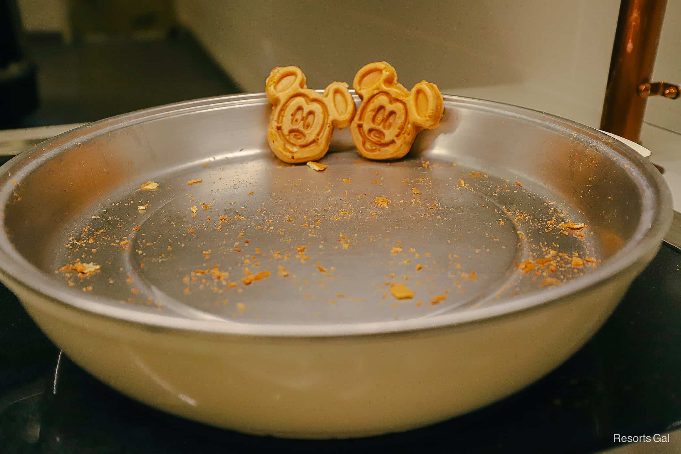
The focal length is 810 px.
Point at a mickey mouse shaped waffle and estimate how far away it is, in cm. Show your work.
Position in the image: (392, 112)
Endpoints: (369, 158), (422, 80)
Apparent size = sqrt((422 - 369)^2 + (158 - 80)^2) = 94 px
Real size ≈ 6.9 cm
Depth = focal length * real size / apparent size = 810 * 6.9 / 94 = 59.5 cm
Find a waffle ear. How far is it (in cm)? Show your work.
Position in the image: (425, 105)
Endpoints: (423, 80), (427, 128)
Apparent size = sqrt((427 - 423)^2 + (128 - 80)^2) = 48 px
Real size ≈ 3.5 cm
Depth = focal length * real size / apparent size = 810 * 3.5 / 48 = 59.1 cm
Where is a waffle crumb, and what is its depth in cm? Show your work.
Position in the image: (81, 268)
Endpoints: (59, 268), (101, 268)
Apparent size = 101 - 59 = 42 px
Real size ≈ 2.4 cm
Depth = focal length * real size / apparent size = 810 * 2.4 / 42 = 46.3 cm
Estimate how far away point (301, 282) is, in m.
0.446
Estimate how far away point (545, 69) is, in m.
0.745
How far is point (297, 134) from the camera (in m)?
0.587
